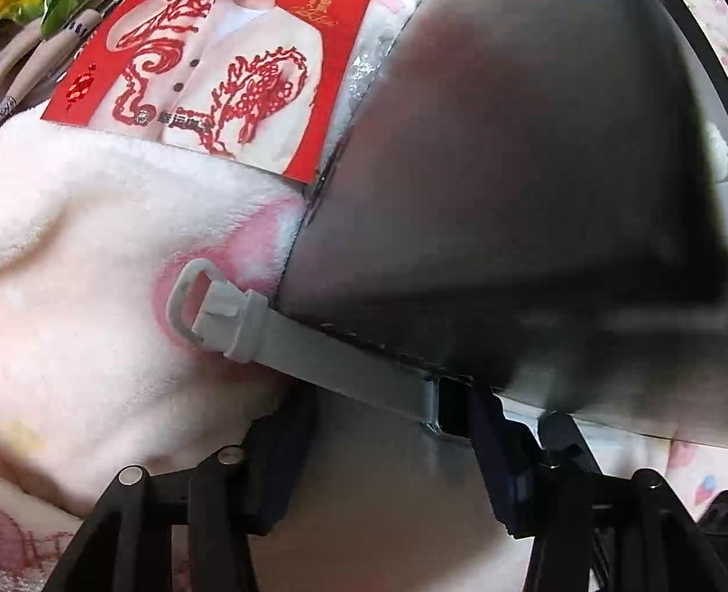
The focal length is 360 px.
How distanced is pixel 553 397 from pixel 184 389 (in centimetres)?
11.8

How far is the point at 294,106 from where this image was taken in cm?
10.6

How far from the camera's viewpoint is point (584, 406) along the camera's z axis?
0.367 feet

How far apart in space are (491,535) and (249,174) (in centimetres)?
17.6

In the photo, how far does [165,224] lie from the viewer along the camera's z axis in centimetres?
8.8

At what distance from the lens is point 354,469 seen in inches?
4.30

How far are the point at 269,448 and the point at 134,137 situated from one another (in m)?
0.095

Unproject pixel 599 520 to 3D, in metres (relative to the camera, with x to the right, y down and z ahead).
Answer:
(0.060, 0.058, 0.063)

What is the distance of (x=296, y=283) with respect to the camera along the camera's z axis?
94mm

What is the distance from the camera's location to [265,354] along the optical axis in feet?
0.294

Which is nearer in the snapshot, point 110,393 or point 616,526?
point 616,526

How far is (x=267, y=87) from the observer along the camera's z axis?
101mm

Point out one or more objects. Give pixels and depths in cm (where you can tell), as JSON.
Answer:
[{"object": "watch", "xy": [449, 412], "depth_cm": 11.6}, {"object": "pink blanket", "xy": [44, 268]}, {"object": "dark box", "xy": [535, 180]}]

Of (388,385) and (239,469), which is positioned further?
(388,385)

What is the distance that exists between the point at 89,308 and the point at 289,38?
11.2cm

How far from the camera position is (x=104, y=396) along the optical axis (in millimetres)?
81

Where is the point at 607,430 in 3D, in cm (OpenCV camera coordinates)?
(14.0, 7.8, 16.1)

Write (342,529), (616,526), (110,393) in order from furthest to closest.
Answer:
1. (342,529)
2. (110,393)
3. (616,526)
